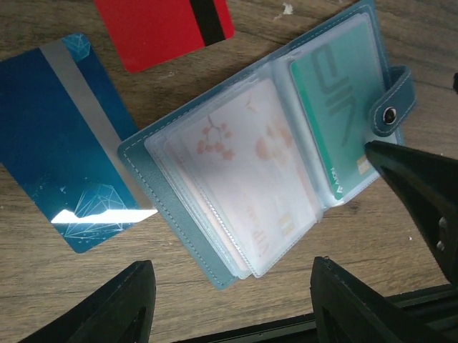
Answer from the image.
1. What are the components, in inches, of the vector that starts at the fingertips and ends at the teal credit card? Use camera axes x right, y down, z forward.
(2.1, -3.5, 2.0)
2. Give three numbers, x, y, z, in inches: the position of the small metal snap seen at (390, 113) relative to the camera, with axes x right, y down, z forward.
(3.4, -1.3, 6.0)
